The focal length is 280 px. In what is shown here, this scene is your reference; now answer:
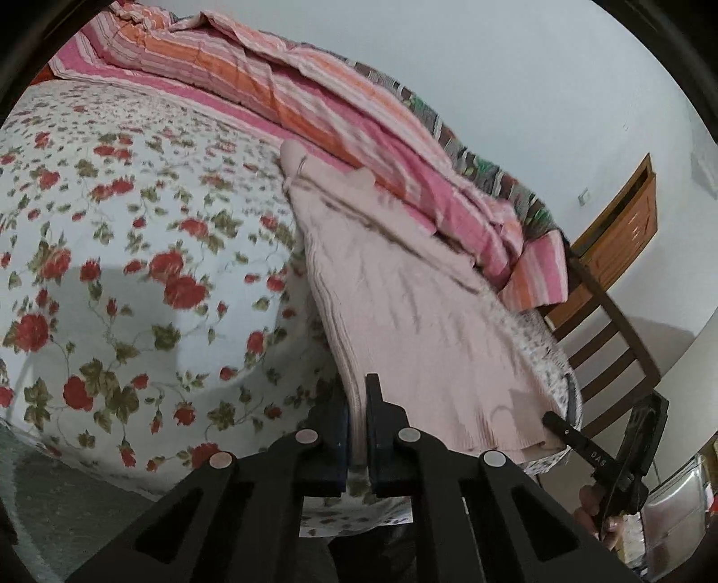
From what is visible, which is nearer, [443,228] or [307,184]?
[307,184]

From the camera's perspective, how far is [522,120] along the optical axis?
28.64 inches

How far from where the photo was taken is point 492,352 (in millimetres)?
301

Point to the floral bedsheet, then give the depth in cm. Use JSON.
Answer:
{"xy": [135, 224], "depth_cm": 12.1}

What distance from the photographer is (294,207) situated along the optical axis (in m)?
0.252

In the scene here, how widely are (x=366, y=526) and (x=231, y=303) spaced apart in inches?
6.97

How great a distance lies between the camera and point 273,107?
1.358 ft

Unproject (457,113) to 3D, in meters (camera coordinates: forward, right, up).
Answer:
(0.682, 0.334, 0.645)

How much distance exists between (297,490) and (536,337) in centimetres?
84.7

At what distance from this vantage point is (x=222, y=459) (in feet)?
0.207

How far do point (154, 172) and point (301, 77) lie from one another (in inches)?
16.99

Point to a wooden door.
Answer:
(628,224)

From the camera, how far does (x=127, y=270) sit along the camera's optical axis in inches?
4.32

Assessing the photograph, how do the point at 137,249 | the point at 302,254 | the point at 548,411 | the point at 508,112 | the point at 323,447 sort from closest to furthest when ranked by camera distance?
the point at 323,447
the point at 137,249
the point at 302,254
the point at 548,411
the point at 508,112

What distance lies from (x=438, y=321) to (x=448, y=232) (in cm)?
48.5

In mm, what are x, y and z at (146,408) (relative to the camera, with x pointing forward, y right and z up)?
(95, -97, -45)

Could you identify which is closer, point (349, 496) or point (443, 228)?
point (349, 496)

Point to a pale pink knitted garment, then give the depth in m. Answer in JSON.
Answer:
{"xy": [404, 305], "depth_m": 0.254}

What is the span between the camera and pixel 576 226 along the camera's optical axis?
119.6 centimetres

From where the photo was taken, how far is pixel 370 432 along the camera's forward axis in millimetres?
84
